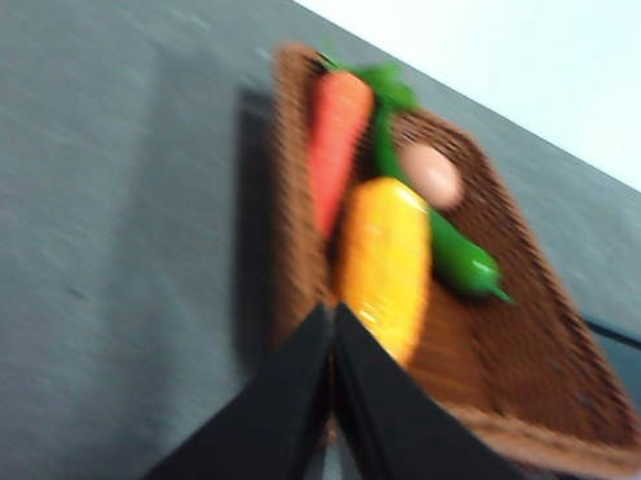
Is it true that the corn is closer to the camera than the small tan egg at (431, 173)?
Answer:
yes
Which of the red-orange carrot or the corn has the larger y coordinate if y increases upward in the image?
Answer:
the red-orange carrot
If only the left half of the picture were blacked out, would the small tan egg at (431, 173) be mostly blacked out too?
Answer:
no
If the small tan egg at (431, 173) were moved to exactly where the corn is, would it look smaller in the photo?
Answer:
no
